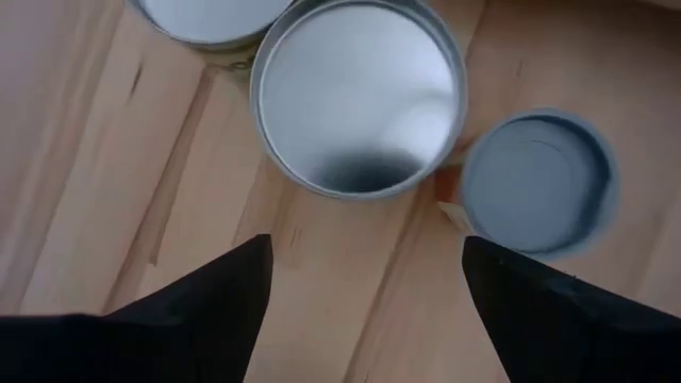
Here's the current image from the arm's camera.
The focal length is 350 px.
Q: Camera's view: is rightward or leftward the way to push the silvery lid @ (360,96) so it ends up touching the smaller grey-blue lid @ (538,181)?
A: rightward
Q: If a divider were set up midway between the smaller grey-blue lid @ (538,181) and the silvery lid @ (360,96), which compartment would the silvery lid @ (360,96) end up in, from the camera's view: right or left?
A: left
